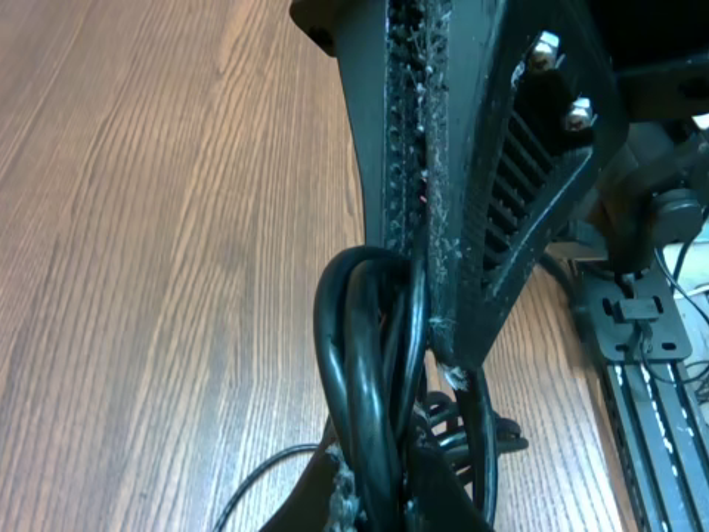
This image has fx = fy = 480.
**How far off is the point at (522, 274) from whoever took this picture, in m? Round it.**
0.11 meters.

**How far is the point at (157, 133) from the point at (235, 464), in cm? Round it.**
38 centimeters.

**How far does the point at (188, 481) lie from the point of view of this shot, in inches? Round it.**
14 inches.

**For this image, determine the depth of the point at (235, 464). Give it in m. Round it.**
0.36 meters.

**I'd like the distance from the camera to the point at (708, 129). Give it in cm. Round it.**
26 centimeters.

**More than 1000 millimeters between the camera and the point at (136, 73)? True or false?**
False.

